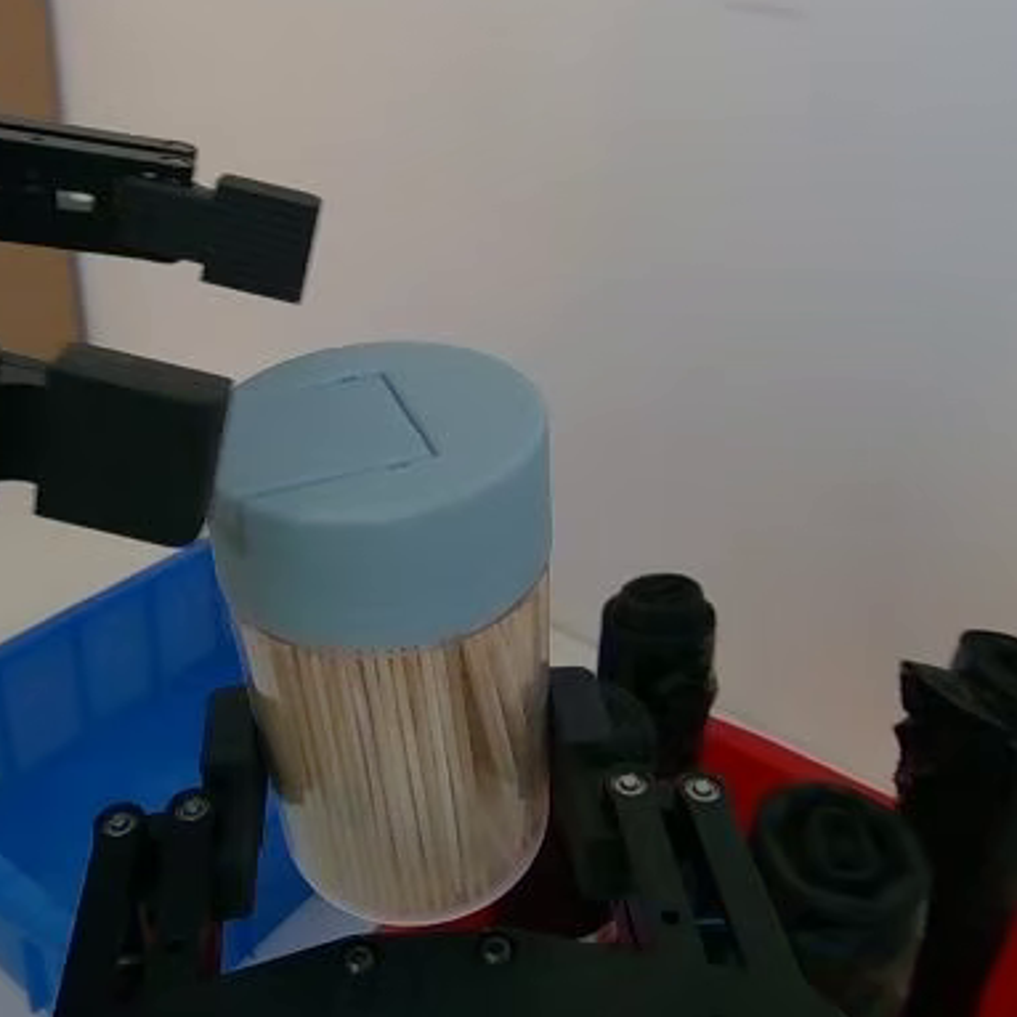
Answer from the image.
**Width of the pale blue lid greater than 30 mm?**
Yes.

**How far off is the pale blue lid from whoever took this picture?**
123 mm.

